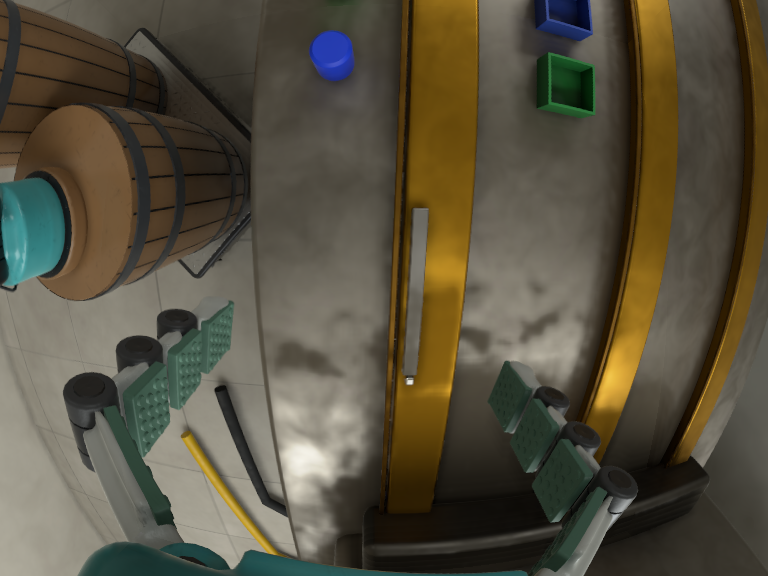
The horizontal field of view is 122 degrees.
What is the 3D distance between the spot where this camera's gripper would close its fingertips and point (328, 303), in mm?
258

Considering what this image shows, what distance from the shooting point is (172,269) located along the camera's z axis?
1236 mm

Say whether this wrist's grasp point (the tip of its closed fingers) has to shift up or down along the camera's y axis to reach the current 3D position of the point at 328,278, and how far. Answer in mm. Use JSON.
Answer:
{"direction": "up", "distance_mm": 39}

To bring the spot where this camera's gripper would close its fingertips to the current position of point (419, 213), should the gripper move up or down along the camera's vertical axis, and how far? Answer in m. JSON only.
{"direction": "up", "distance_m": 0.099}

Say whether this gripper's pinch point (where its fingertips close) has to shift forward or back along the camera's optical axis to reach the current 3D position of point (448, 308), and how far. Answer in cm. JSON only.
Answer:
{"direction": "forward", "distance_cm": 22.9}

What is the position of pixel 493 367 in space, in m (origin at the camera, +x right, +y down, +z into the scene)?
(0.137, 0.100, 0.432)

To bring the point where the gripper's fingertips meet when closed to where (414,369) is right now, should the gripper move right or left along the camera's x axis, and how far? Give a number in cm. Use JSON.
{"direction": "right", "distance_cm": 4.0}

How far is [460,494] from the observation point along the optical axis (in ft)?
1.648

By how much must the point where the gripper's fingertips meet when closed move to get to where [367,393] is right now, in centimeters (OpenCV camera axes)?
(-1.4, 10.3, 28.9)

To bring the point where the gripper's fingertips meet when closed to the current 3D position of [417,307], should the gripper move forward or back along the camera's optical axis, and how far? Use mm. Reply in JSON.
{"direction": "forward", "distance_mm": 216}

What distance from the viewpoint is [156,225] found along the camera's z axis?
54.1 centimetres

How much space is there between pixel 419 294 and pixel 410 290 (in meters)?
0.010

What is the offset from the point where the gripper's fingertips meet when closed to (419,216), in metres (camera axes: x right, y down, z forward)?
(0.040, -0.096, 0.189)

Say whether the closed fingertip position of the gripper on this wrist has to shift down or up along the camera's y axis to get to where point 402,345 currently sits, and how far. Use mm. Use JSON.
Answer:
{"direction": "down", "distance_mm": 34}

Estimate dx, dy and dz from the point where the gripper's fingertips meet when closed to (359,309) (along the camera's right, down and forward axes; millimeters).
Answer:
(-21, -4, 256)

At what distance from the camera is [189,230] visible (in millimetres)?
687

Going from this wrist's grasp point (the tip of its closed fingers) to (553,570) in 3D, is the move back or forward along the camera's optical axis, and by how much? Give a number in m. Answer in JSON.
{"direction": "back", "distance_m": 0.091}

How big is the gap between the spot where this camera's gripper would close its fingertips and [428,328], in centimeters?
24.1

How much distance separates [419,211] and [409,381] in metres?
0.181
